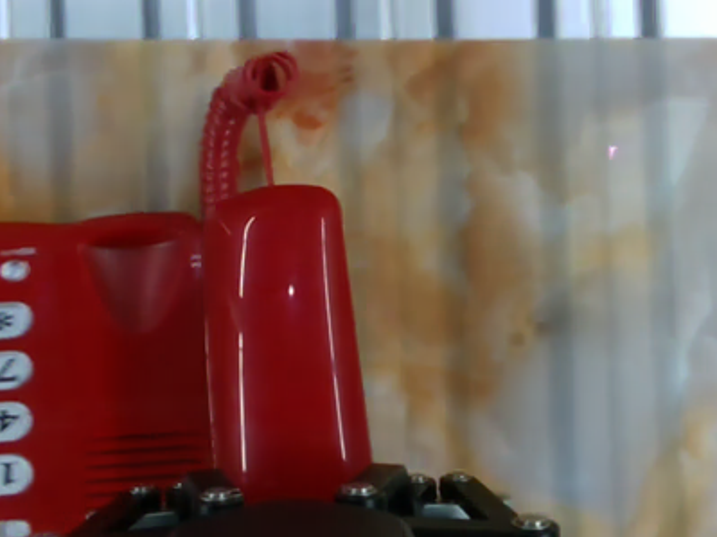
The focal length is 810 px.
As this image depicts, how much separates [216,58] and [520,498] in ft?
0.703

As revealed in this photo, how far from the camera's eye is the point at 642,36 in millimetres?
330

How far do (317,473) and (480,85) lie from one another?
20.1cm

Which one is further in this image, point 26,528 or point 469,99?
point 469,99

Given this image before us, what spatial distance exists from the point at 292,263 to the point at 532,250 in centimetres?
16.1

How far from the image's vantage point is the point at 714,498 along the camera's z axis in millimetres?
327

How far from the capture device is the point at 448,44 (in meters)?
0.329

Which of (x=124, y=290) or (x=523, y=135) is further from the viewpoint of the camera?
(x=523, y=135)

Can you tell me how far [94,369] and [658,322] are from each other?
21.7 centimetres

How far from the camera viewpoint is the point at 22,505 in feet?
0.912

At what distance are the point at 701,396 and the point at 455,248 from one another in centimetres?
11.0

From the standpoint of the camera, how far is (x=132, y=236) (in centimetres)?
30.3

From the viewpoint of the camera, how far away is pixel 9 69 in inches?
12.88

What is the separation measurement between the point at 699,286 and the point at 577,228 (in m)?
0.051

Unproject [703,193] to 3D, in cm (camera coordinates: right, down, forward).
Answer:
(13.4, -2.9, 32.9)

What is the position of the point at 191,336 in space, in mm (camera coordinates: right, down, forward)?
(-62, 25, 296)

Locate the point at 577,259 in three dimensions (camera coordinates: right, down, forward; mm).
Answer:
(86, -4, 328)

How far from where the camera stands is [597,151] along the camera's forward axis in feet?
1.079

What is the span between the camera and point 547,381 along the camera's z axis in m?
0.327

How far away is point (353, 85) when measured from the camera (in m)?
0.329

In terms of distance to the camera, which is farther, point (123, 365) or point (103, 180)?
point (103, 180)
